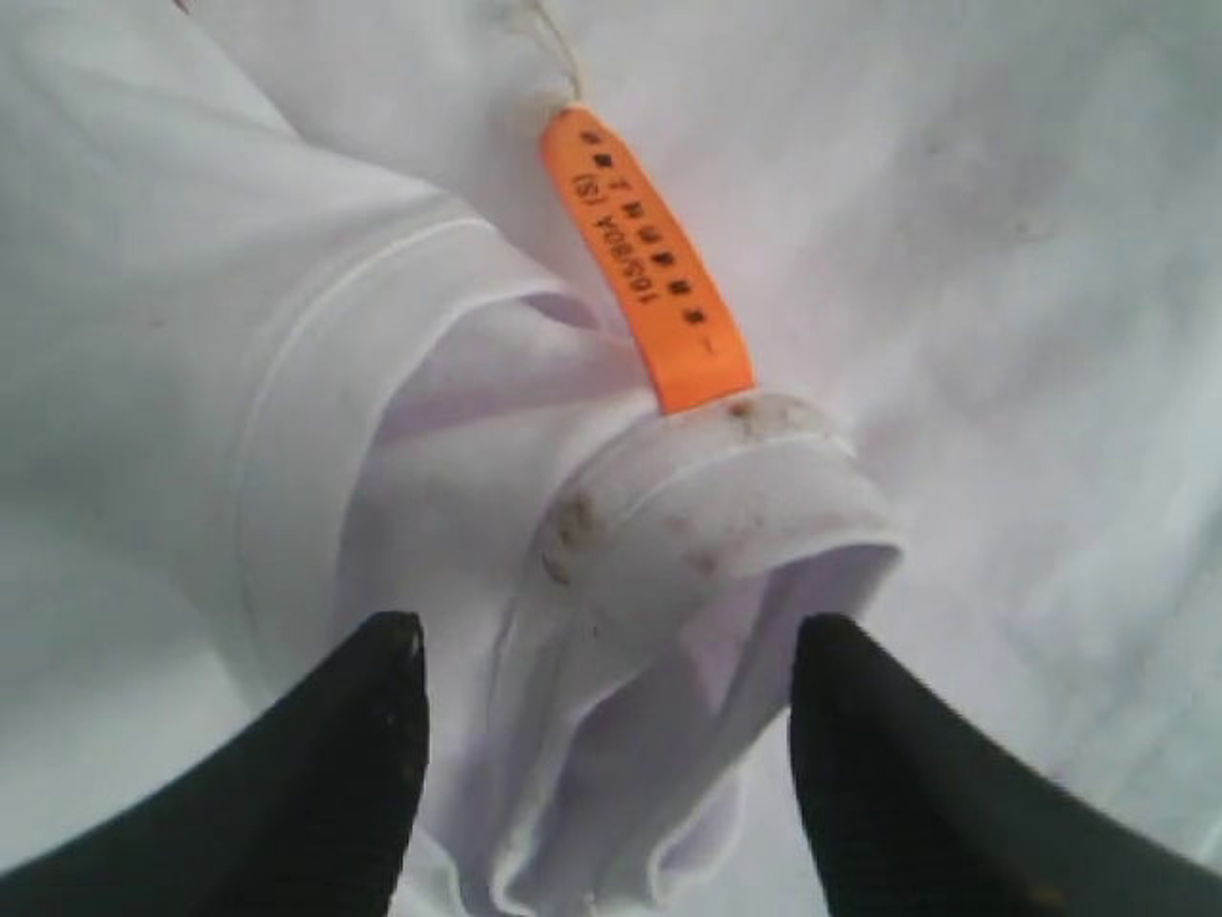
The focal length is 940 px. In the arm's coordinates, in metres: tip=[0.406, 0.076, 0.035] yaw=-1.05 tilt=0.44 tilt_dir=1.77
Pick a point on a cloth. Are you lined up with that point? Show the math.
Cloth: pixel (948, 205)
Spot straight below the gripper: (714, 551)
Offset right in the image ≈ 0.032 m
Offset up in the image ≈ 0.060 m
Image right, in the arm's axes = (cos(yaw), sin(yaw)) = (cos(-1.05), sin(-1.05)) = (0.498, -0.867)
Image up, in the arm's axes = (-sin(yaw), cos(yaw)) = (0.867, 0.498)
Move = offset right × image right + offset up × image up = 0.032 × (0.498, -0.867) + 0.060 × (0.867, 0.498) = (0.068, 0.002) m
New position = tip + move = (0.406, 0.076) + (0.068, 0.002) = (0.474, 0.078) m
Length of the move = √(0.068² + 0.002²) = 0.068 m
Lined up (within 0.02 m)? 0.068 ≥ 0.02, so no
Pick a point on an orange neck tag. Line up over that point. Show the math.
Orange neck tag: pixel (642, 276)
Spot straight below the gripper: (714, 551)
Offset right in the image ≈ -0.004 m
Offset up in the image ≈ 0.049 m
Image right, in the arm's axes = (cos(yaw), sin(yaw)) = (cos(-1.05), sin(-1.05)) = (0.498, -0.867)
Image up, in the arm's axes = (-sin(yaw), cos(yaw)) = (0.867, 0.498)
Move = offset right × image right + offset up × image up = -0.004 × (0.498, -0.867) + 0.049 × (0.867, 0.498) = (0.040, 0.028) m
New position = tip + move = (0.406, 0.076) + (0.040, 0.028) = (0.446, 0.104) m
Length of the move = √(0.040² + 0.028²) = 0.049 m
Lined up before moving (within 0.02 m)? 0.049 ≥ 0.02, so no
